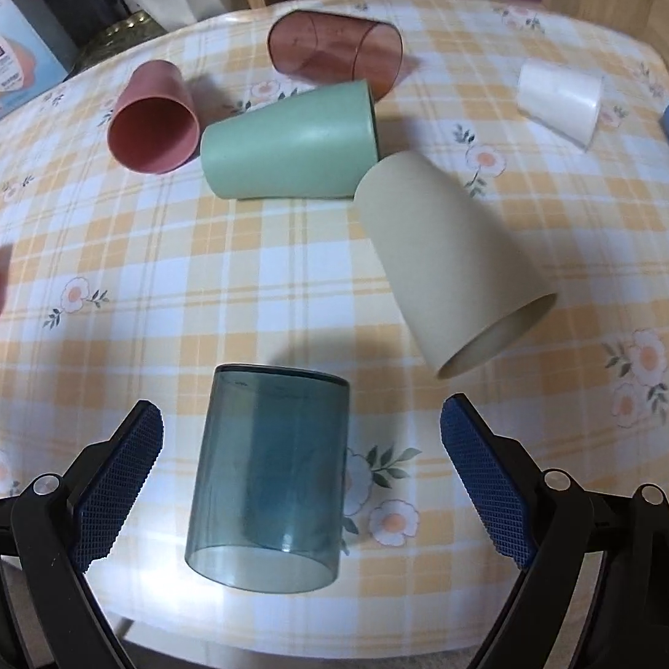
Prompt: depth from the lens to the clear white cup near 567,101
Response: Depth: 195 millimeters.

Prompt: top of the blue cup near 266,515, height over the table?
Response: It reaches 64 millimeters.

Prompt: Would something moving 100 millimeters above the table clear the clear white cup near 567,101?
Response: yes

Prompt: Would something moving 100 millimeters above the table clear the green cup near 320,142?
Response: yes

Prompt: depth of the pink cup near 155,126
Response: 289 millimeters or so.

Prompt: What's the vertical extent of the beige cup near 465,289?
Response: Its top is 72 millimeters up.

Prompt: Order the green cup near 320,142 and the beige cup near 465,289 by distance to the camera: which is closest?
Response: It's the beige cup.

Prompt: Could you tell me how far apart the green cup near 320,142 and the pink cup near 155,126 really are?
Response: About 180 millimeters apart.

